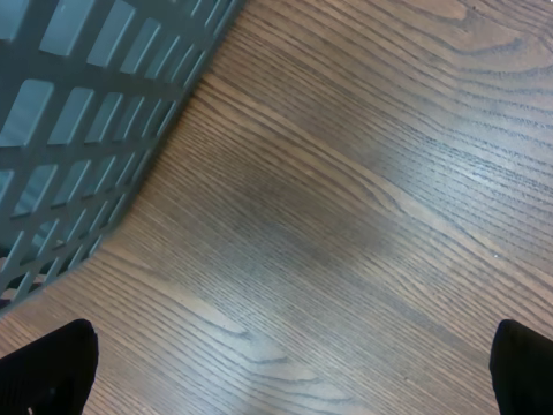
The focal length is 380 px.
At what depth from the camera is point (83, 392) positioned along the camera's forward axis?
9.2 cm

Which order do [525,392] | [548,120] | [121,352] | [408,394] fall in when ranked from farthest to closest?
[121,352] > [408,394] > [548,120] > [525,392]

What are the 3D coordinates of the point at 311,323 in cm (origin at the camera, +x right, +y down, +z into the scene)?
(2.8, 9.2, 29.6)

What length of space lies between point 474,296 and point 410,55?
0.583 ft

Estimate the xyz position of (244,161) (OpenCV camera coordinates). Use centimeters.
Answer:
(-2.4, -3.5, 28.5)

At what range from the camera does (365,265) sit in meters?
0.280

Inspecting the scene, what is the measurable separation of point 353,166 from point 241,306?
0.468 feet

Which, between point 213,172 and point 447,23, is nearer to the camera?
point 447,23

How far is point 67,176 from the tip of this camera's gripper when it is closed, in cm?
16.0

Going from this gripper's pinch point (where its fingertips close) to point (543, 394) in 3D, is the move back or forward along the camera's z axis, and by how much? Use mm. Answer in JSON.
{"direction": "back", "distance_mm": 27}

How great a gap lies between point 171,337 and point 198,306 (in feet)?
0.133

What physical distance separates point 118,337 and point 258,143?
21.3 centimetres

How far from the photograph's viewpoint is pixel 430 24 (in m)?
0.246

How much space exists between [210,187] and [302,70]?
0.111 m

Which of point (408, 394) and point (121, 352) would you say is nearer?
point (408, 394)

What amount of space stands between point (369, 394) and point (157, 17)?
29.9cm

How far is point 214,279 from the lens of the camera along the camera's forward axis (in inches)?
12.04

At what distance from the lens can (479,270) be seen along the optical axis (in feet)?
0.867

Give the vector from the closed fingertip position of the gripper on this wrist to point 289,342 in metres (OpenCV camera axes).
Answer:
(0.009, 0.076, 0.207)

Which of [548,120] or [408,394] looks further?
[408,394]

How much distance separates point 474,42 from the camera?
24.3 centimetres

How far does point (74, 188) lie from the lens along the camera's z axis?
21.2cm

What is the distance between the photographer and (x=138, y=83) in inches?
8.05

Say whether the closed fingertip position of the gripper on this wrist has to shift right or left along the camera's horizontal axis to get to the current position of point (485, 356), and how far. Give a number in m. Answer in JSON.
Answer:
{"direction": "right", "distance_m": 0.047}

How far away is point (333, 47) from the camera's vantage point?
261 mm

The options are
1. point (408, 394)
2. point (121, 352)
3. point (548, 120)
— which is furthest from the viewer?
point (121, 352)

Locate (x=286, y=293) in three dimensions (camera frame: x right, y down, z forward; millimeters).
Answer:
(8, 68, 296)
